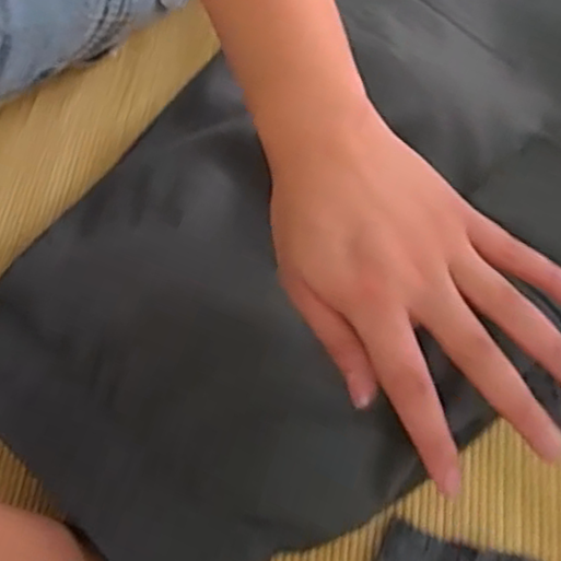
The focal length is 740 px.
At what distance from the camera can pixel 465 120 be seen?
0.423 metres

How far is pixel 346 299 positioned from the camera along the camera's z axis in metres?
0.328

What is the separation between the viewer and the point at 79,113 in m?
0.522

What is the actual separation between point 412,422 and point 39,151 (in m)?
0.337

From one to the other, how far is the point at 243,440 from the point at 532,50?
0.929 feet

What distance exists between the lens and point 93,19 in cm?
44.9

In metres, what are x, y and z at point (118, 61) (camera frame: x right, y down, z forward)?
(-0.118, -0.160, 0.518)

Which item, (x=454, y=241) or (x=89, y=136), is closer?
(x=454, y=241)

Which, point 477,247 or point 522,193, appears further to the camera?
point 522,193

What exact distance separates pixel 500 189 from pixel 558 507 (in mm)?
160

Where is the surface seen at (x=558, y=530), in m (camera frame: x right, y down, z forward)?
(0.135, 0.117, 0.397)

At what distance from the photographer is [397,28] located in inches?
17.87

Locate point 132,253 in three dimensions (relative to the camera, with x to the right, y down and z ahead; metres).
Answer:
(-0.085, -0.018, 0.431)

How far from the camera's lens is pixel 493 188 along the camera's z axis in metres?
0.411

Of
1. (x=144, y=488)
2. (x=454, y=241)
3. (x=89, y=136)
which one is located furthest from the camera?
(x=89, y=136)

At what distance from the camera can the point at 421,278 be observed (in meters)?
0.324

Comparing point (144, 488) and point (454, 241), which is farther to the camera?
point (144, 488)

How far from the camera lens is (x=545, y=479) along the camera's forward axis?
1.322ft

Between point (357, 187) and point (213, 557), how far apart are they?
0.611ft

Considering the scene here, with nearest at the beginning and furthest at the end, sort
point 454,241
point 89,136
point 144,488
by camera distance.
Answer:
point 454,241 < point 144,488 < point 89,136

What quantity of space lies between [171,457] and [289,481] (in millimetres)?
60

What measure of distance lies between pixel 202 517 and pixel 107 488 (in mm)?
50

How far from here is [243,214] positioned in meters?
0.433
